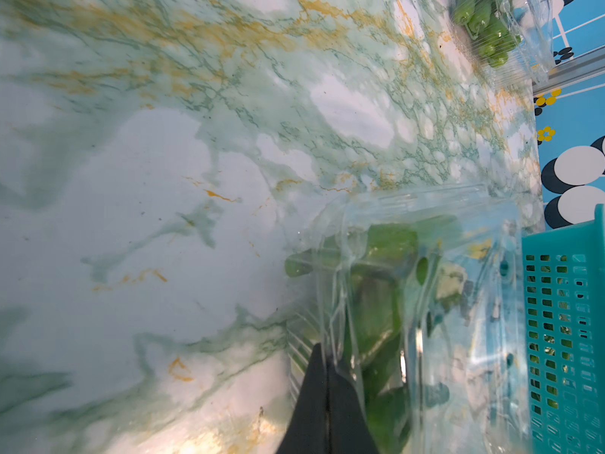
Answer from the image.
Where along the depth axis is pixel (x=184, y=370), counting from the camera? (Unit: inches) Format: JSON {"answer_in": 4.6}
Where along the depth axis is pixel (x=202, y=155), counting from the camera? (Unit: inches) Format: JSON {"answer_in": 4.9}
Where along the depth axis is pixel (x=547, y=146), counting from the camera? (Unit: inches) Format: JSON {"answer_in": 21.1}
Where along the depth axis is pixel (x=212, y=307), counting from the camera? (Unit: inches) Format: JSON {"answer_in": 4.9}
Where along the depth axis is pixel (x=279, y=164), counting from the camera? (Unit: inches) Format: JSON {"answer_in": 5.8}
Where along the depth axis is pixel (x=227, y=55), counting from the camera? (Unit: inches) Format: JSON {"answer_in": 5.2}
